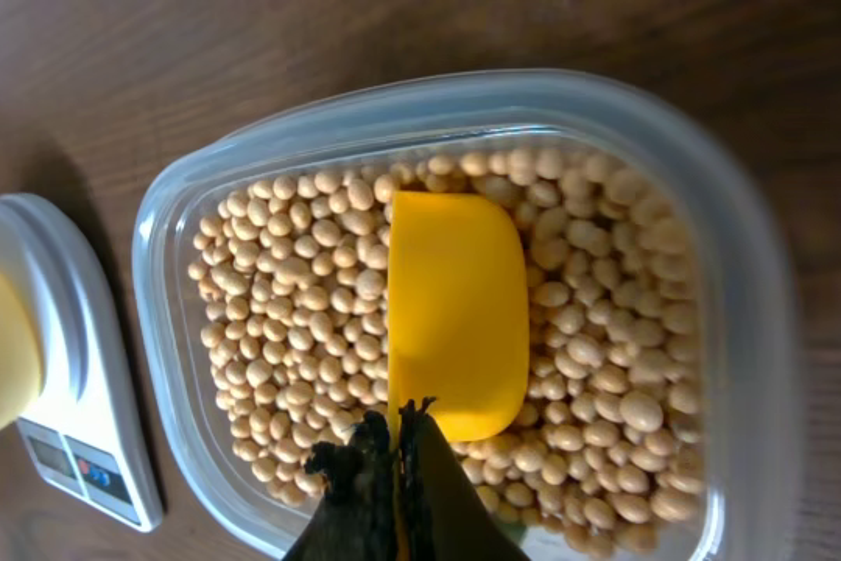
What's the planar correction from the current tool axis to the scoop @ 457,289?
Right: 1.6 cm, then up: 2.3 cm.

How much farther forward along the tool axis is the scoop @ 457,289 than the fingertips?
2.8 cm.

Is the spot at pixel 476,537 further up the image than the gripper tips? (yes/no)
No.

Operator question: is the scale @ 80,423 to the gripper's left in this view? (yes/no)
Yes.

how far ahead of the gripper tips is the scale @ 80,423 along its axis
18.1 cm.

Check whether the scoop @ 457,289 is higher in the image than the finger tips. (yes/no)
Yes.

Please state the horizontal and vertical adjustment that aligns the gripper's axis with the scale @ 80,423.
Left: 19.4 cm, then down: 14.7 cm.

